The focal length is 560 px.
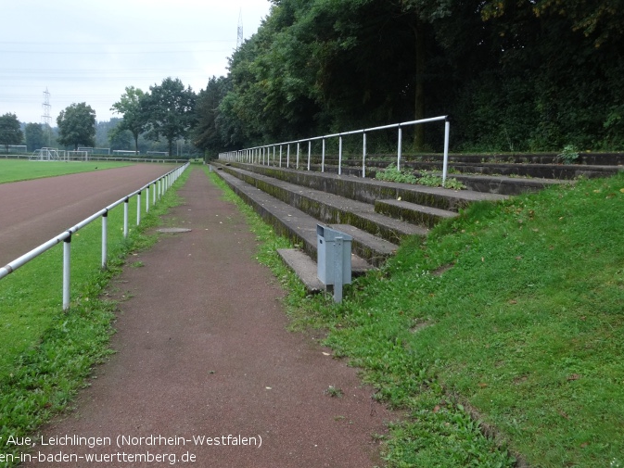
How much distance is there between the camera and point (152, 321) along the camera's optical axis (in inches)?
214

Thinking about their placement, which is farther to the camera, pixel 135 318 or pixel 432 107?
pixel 432 107

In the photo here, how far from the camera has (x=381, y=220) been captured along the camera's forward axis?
290 inches

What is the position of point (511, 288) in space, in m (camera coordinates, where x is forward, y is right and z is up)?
(4.34, 1.55, -0.42)

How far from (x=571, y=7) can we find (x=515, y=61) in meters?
5.25

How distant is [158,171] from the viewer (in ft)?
152

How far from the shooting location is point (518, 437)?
287 centimetres

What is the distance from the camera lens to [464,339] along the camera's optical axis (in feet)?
13.0

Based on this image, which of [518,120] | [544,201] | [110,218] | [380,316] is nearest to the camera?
[380,316]

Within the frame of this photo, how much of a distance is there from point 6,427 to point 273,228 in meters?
8.11

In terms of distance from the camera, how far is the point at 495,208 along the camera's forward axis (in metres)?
6.02

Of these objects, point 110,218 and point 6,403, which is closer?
point 6,403

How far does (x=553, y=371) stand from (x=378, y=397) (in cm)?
109

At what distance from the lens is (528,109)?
16196mm

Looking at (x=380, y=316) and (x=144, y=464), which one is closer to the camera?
(x=144, y=464)

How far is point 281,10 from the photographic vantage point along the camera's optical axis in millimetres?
30492

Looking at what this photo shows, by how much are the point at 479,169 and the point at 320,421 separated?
7288mm

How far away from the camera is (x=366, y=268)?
608cm

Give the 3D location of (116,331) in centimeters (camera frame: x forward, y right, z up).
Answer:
(508, -180, -89)

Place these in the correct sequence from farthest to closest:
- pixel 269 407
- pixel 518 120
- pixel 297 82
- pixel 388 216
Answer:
1. pixel 297 82
2. pixel 518 120
3. pixel 388 216
4. pixel 269 407

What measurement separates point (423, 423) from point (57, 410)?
2268 millimetres

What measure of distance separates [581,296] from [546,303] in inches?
9.1

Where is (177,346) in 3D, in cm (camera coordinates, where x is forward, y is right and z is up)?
(473, -115, -96)
